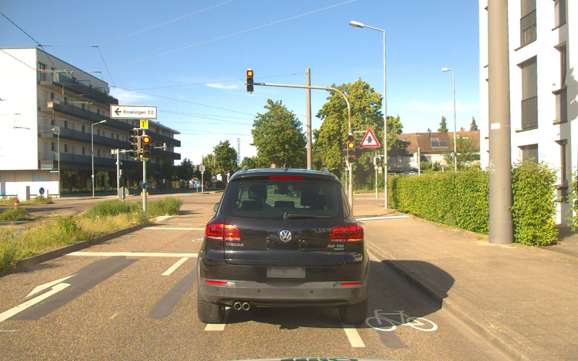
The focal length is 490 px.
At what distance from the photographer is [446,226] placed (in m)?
15.0

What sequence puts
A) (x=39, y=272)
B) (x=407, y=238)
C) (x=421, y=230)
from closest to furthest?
1. (x=39, y=272)
2. (x=407, y=238)
3. (x=421, y=230)

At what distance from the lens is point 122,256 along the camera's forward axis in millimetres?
9642

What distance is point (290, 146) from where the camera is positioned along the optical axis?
67.9 metres

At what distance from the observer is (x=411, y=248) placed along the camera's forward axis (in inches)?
409

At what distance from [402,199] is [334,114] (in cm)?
3033

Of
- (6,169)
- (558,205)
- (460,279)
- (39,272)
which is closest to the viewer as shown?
(460,279)

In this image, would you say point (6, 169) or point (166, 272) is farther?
point (6, 169)

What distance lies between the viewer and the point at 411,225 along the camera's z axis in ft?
51.1

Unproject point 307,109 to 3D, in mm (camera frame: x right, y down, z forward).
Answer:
(1447, -6928, 51750)

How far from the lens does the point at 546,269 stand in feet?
24.9

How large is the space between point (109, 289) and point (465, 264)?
5765 millimetres

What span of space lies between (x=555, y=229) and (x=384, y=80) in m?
12.9

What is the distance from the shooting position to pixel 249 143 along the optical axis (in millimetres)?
69809

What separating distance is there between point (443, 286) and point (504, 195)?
193 inches

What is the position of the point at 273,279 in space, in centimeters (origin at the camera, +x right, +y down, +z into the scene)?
(-19, 92, 459)

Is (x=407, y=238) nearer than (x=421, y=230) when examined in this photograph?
Yes

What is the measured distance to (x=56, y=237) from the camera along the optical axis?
37.2 ft

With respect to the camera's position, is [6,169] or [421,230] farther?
[6,169]

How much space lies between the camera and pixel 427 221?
16.8m

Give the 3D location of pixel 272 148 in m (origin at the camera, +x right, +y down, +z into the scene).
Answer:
(-2.92, -3.91, 67.66)

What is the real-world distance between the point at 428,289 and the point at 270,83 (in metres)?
14.0

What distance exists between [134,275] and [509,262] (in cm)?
629
